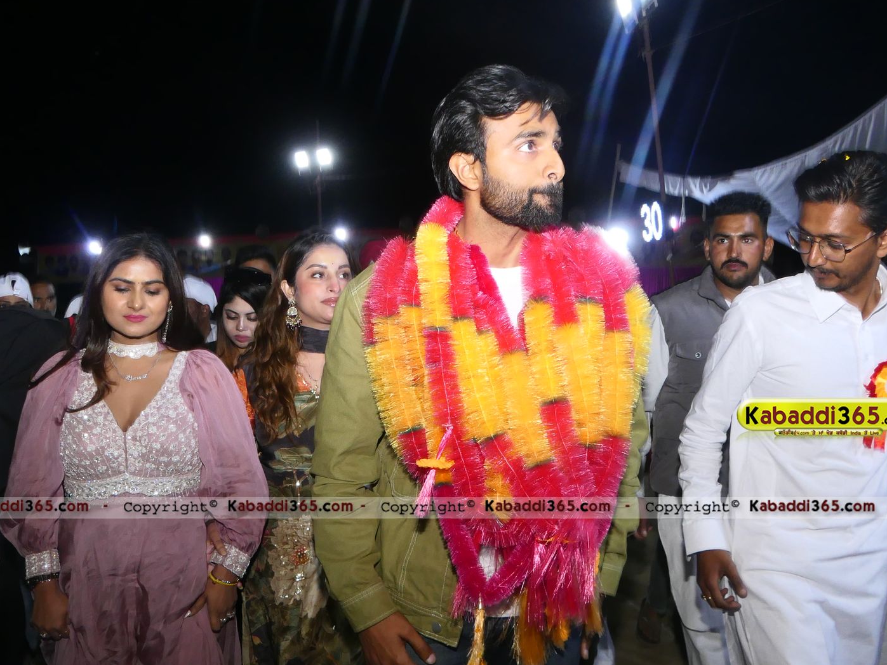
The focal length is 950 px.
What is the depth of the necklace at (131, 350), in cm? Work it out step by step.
Endpoints: (107, 349), (160, 350)
True size: about 12.0 cm
Size in the image = sqrt((160 - 107)^2 + (350 - 349)^2) = 53 px
Depth = focal length * true size / size in the image = 950 * 12.0 / 53 = 215.1 cm
